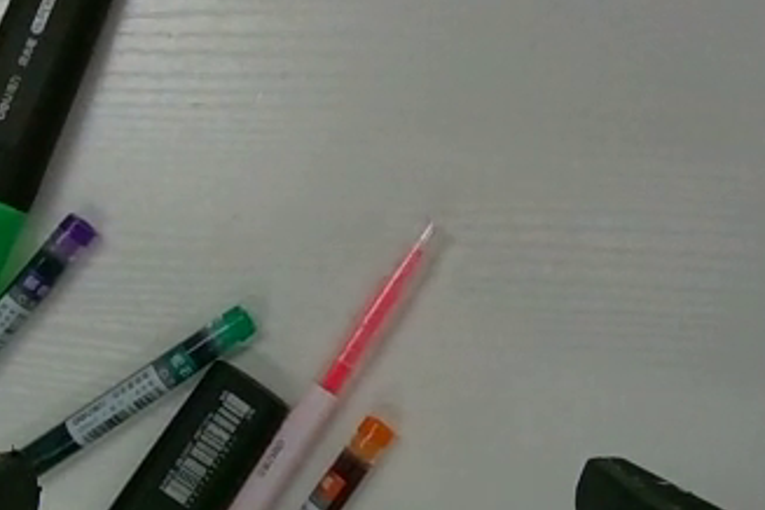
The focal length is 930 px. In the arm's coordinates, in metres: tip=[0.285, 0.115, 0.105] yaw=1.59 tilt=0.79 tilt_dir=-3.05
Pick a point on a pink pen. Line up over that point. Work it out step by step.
Pink pen: pixel (295, 438)
Going straight down, the gripper lands at: (334, 398)
Offset right in the image ≈ -0.010 m
Offset up in the image ≈ -0.011 m
Image right, in the arm's axes = (cos(yaw), sin(yaw)) = (cos(1.59), sin(1.59)) = (-0.019, 1.000)
Image up, in the arm's axes = (-sin(yaw), cos(yaw)) = (-1.000, -0.019)
Move = offset right × image right + offset up × image up = -0.010 × (-0.019, 1.000) + (-0.011) × (-1.000, -0.019) = (0.011, -0.010) m
Target = tip + move = (0.285, 0.115) + (0.011, -0.010) = (0.296, 0.105) m
Length of the move = √(0.011² + (-0.010)²) = 0.015 m
Lined up before the move (within 0.02 m)? 0.015 < 0.02, so yes
